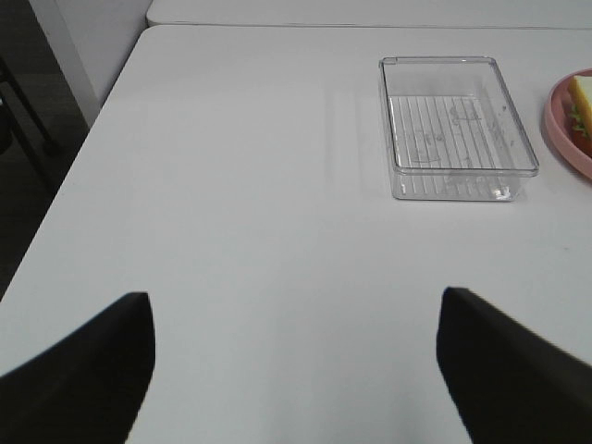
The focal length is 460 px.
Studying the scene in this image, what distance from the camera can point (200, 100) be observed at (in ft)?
1.89

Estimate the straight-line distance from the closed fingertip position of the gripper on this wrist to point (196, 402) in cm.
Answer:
25.9

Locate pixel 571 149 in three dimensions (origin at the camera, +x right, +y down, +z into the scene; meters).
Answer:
(0.285, -0.054, 0.475)

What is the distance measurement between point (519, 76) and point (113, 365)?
0.63m

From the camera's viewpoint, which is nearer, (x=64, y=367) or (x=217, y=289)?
(x=64, y=367)

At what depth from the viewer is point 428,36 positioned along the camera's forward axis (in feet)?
2.17

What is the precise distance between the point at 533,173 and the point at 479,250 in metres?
0.09

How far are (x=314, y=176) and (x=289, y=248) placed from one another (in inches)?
3.80

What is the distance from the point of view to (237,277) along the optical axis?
40.9 cm

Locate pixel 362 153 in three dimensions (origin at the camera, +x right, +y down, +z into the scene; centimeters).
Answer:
(7.6, -5.4, 51.1)

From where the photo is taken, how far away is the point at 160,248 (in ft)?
1.41

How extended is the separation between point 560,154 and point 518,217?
11.4 centimetres

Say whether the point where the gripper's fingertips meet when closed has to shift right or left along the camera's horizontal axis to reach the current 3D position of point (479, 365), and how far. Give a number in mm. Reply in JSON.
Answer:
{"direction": "right", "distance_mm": 40}

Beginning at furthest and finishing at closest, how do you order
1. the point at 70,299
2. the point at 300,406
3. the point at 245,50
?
1. the point at 245,50
2. the point at 70,299
3. the point at 300,406

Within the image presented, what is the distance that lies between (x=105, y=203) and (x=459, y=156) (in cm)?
37.8

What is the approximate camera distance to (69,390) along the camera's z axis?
0.08 metres

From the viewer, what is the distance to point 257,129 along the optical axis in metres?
0.54

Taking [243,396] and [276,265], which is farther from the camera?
[276,265]

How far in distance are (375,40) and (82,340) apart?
2.112 ft

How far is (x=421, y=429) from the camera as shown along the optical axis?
32.7 centimetres

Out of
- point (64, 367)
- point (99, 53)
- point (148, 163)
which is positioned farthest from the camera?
point (99, 53)

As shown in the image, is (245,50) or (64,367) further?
(245,50)

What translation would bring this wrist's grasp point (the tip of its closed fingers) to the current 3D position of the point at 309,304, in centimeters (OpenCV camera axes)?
(1.3, 5.7, 27.0)

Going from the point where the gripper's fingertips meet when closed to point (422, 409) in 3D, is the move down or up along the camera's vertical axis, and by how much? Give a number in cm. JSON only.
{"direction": "down", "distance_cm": 12.0}

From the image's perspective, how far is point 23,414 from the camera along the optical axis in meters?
0.07

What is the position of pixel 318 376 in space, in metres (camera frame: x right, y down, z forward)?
(0.019, 0.134, 0.351)

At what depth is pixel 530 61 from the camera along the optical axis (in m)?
0.62
